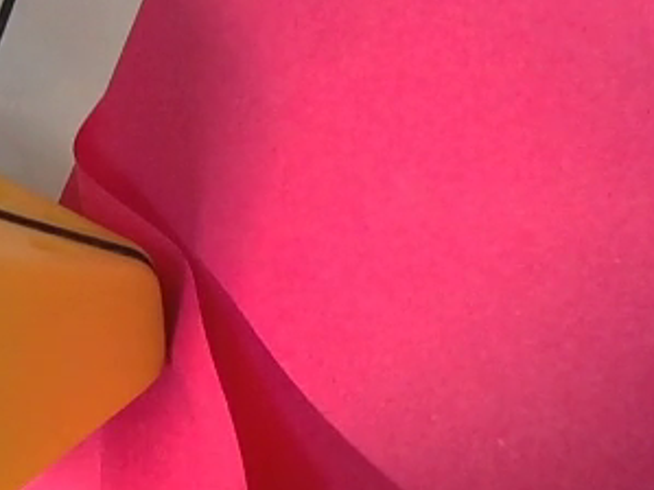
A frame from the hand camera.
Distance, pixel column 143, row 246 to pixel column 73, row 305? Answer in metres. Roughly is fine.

That's roughly 0.02 metres.

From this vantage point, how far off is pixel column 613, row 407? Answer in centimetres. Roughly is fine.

Estimated at 8 centimetres.

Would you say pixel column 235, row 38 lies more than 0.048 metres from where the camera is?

Yes

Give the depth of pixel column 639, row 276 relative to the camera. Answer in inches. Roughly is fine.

Estimated at 3 inches.

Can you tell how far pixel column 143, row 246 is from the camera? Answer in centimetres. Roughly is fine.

Estimated at 12 centimetres.

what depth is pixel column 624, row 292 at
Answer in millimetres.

It's about 78 millimetres away.

